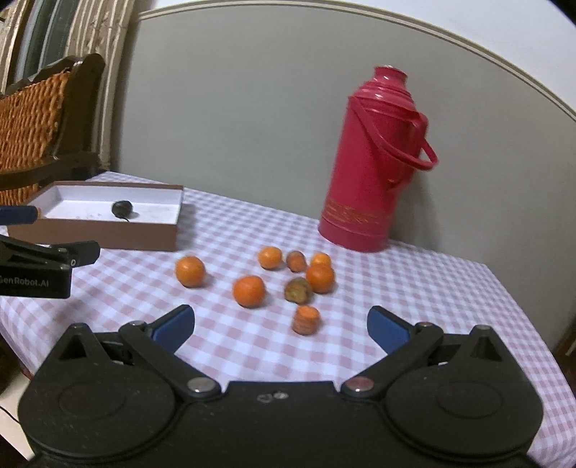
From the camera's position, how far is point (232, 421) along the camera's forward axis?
0.148ft

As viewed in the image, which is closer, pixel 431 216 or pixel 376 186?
pixel 376 186

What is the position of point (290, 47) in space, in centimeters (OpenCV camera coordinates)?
(2.2, -47.7, 52.4)

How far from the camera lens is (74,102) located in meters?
0.543

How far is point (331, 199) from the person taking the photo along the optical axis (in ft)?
1.731

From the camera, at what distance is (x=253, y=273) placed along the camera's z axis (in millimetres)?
379

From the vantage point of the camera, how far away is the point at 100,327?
0.222 metres

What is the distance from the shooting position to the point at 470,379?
49 millimetres

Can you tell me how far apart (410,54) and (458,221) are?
430 mm

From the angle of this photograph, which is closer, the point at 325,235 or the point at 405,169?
the point at 405,169

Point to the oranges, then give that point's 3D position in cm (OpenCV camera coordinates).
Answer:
(248, 291), at (-3.7, 5.3, 29.8)

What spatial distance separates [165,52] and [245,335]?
0.793 meters

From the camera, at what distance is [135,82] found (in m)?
0.641

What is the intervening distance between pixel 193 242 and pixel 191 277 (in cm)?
13.0

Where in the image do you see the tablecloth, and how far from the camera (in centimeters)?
(413,288), 41.3 centimeters

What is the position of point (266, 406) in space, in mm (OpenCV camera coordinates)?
(-3, 35, 51)

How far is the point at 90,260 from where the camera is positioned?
171 millimetres

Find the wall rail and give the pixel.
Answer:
[360,21]

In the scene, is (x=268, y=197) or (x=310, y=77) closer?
(x=310, y=77)

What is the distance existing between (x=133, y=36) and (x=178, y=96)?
335 mm
